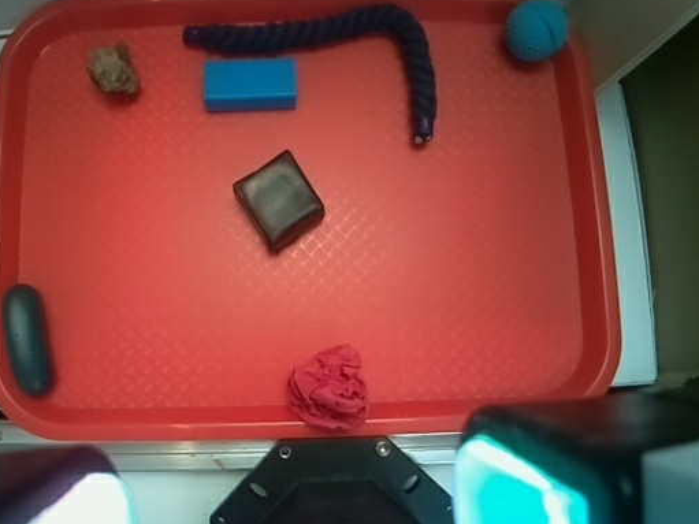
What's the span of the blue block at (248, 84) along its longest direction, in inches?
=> 2.4 inches end to end.
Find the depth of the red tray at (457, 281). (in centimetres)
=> About 28.8 centimetres.
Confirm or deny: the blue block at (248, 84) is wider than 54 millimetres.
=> No.
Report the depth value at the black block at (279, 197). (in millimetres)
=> Roughly 264 millimetres from the viewpoint.
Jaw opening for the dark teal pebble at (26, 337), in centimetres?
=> Something like 2.3 centimetres.
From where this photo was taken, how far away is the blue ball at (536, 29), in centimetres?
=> 27.3 centimetres or so.
